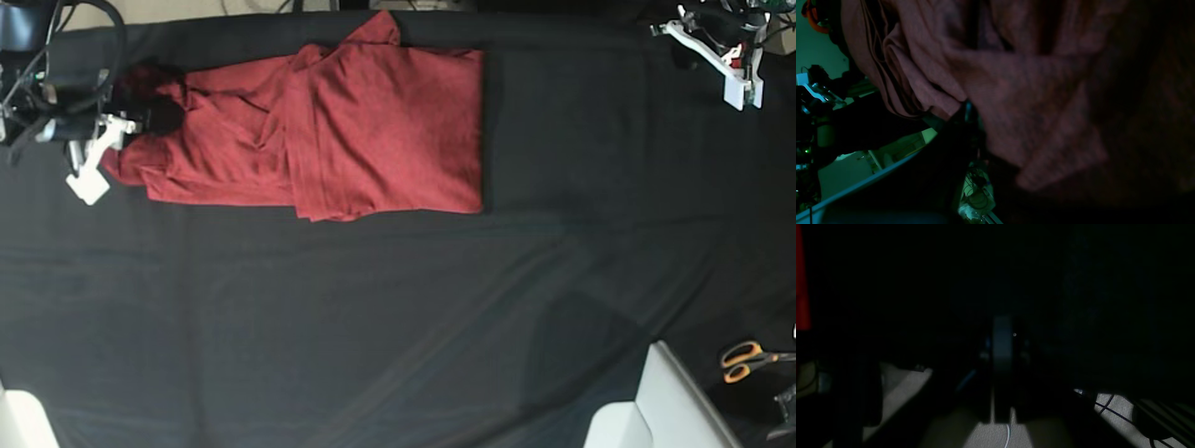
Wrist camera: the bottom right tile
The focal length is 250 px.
> Check whether the distance from the camera to pixel 1134,254 is below 70 mm. (Y/N)
N
> Let me know whether pixel 1121,323 is farther from the camera than 180 mm. (Y/N)
N
> Pixel 1059,349 to pixel 1091,252, how far, in millimetres?
53 mm
> Let me know the depth of pixel 1161,332. Use millimetres.
135 mm
> Camera distance of pixel 1091,252, in millimetres?
128 mm
